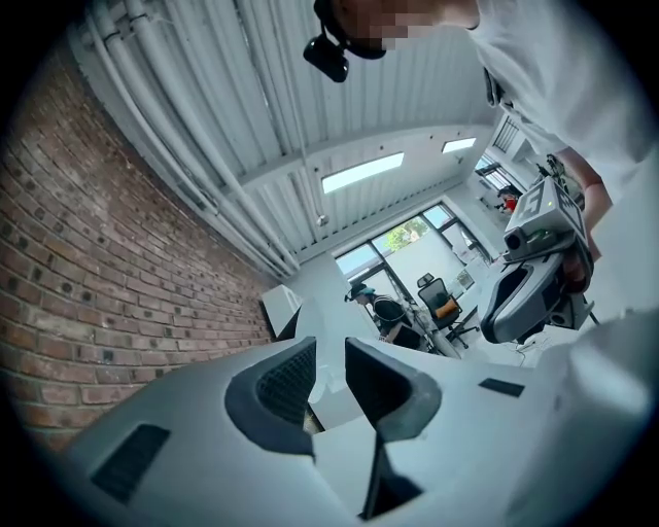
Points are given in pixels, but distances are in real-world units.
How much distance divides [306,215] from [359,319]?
76.68 inches

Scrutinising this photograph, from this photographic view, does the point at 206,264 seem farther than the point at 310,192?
No

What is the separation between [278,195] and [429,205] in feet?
12.583

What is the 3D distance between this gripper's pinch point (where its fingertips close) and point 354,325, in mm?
2657

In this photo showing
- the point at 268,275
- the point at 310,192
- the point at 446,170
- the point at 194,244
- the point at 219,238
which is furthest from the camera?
the point at 446,170

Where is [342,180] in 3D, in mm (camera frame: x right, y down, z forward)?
(151, -919, 1616)

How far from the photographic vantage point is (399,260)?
321.8cm

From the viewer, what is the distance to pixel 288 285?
291.5 cm

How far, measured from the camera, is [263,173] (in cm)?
132.9

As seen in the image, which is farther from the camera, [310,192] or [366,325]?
[366,325]

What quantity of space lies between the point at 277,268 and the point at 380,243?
2.282 meters

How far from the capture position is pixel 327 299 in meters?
2.763

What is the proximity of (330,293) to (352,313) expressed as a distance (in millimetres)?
536

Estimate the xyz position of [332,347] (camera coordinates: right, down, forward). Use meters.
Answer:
(0.054, 1.406, 2.397)

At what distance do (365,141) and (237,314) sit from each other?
2120 millimetres

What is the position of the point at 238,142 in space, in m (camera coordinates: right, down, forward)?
(-0.822, -1.097, 1.089)

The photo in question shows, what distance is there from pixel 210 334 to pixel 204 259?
0.563 metres

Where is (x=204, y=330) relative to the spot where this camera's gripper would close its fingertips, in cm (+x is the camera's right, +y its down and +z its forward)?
(-69.0, 32.1, 57.1)

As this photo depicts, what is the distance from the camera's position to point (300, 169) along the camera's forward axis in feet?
5.440

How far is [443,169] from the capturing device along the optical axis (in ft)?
9.727

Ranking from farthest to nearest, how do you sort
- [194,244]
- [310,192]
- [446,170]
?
[446,170]
[310,192]
[194,244]

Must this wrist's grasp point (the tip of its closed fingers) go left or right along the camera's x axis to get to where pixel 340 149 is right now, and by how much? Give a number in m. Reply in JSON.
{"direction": "right", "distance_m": 0.114}

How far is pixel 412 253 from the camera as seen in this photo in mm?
3247

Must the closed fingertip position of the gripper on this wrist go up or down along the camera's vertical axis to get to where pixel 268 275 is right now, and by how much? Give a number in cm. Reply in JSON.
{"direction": "down", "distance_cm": 14.3}

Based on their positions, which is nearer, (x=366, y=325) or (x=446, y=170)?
(x=366, y=325)

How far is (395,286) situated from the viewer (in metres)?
3.047

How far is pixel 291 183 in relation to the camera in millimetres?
1771
